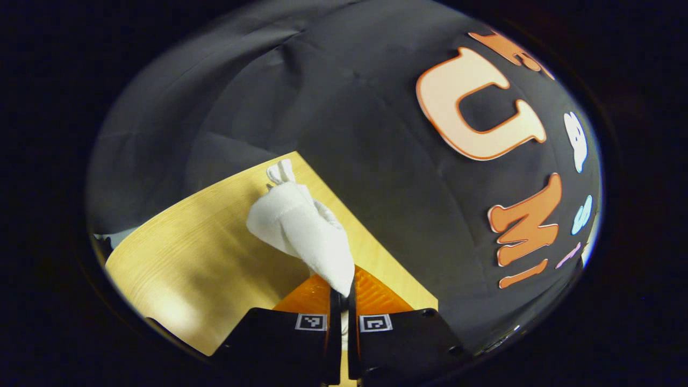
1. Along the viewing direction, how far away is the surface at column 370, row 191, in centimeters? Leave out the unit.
51.3
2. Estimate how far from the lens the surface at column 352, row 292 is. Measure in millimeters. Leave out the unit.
96
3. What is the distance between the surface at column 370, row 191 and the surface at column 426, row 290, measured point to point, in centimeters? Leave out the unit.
64.2
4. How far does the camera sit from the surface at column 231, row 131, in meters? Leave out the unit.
0.401
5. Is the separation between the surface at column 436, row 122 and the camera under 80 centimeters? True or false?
true
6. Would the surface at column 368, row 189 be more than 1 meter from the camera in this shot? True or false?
false
